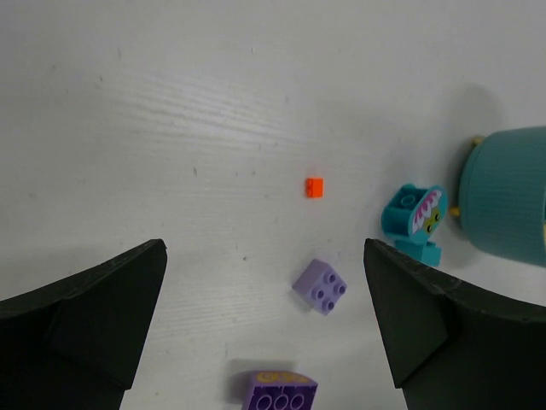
1. camera fixed. does the round teal bowl @ x=503, y=178 move left or right to get centred horizontally?
left
2. Where the round teal bowl @ x=503, y=178 currently is, that's where the purple brick @ x=319, y=285 should go; what's the move in the camera's left/right, up/down and forward/back directions?
right 186mm, up 90mm, forward 57mm
3. How should the gripper move laterally to line up with the small orange brick @ x=313, y=184: to the right or to the left?
right
